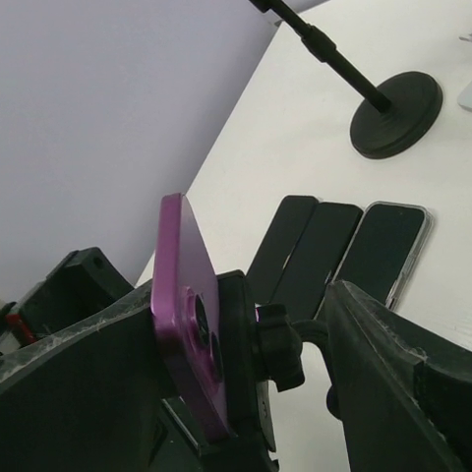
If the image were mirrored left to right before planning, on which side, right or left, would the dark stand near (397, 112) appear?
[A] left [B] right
A
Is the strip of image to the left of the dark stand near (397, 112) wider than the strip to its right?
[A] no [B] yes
B
